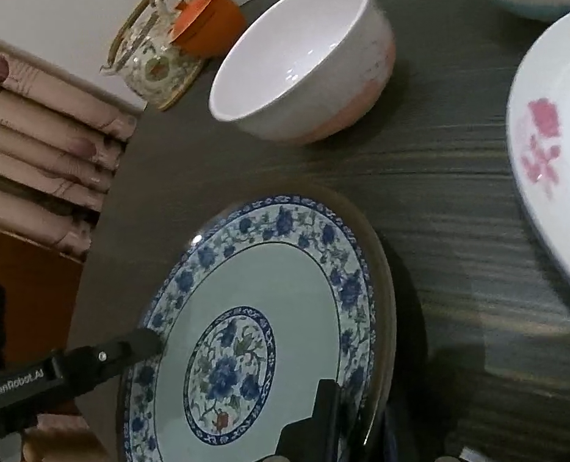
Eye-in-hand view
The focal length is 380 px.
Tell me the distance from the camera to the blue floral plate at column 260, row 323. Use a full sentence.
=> The blue floral plate at column 260, row 323 appears at a camera distance of 17.9 cm.
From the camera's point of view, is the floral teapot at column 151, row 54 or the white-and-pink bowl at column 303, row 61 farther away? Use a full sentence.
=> As for the white-and-pink bowl at column 303, row 61 and the floral teapot at column 151, row 54, the farther away is the floral teapot.
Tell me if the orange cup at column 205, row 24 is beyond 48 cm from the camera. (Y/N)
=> N
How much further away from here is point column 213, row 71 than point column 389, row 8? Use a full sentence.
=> Point column 213, row 71 is more remote from the camera than point column 389, row 8 by 18.2 cm.
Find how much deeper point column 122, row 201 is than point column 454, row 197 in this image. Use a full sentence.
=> Point column 122, row 201 sits deeper in the scene than point column 454, row 197, by 33.1 cm.
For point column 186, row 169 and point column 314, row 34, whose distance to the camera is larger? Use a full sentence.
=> Ranking point column 186, row 169 and point column 314, row 34 by depth, the farther comes out as point column 186, row 169.
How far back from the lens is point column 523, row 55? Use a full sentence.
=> The range from the camera to point column 523, row 55 is 15.6 cm.
